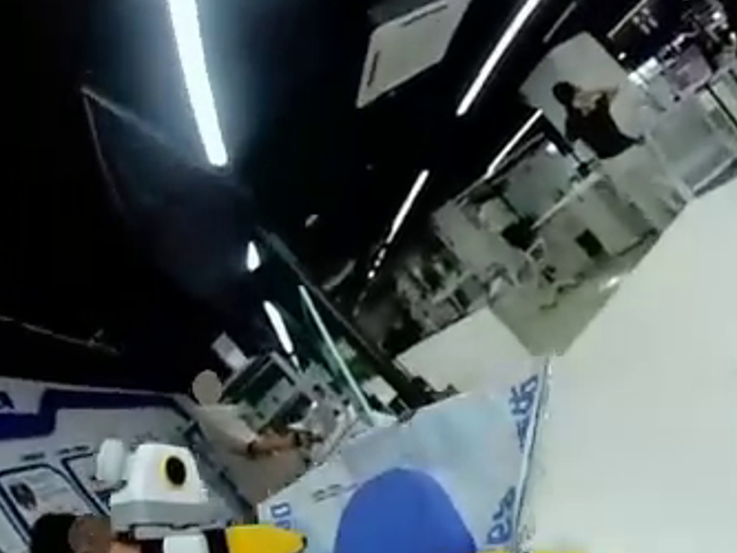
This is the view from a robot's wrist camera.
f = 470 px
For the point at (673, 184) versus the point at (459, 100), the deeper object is the point at (459, 100).
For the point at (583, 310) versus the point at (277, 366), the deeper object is the point at (277, 366).
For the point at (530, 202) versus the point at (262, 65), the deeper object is the point at (530, 202).
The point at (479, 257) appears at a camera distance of 16.9 feet.
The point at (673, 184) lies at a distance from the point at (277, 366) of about 13.8 feet.
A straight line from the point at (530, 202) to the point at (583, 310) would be 6.1 feet long.
